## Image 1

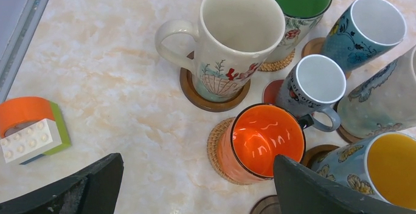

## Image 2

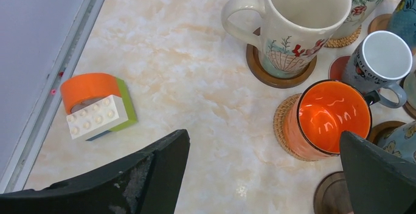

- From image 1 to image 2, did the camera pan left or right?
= left
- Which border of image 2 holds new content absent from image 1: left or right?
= left
